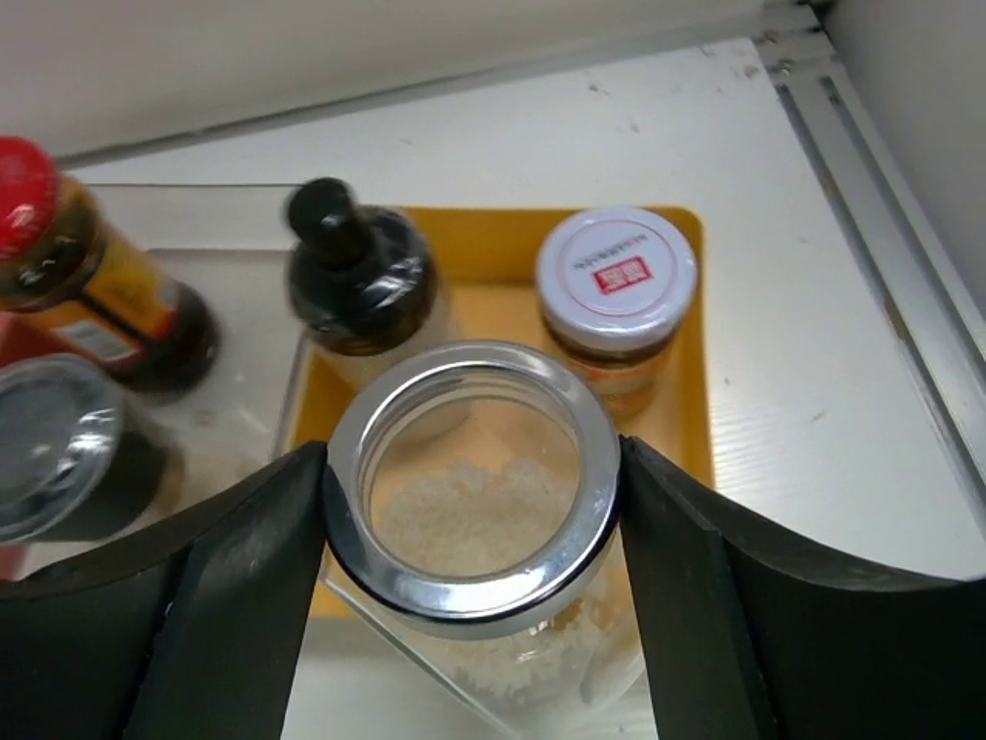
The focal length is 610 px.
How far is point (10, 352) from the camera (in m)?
0.301
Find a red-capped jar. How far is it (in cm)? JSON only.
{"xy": [77, 281], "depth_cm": 25.4}
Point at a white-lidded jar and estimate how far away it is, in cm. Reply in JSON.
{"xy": [618, 270], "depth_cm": 22.8}
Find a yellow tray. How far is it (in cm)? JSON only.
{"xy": [484, 247], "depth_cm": 32.6}
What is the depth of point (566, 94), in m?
0.403
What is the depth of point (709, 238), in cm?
34.5
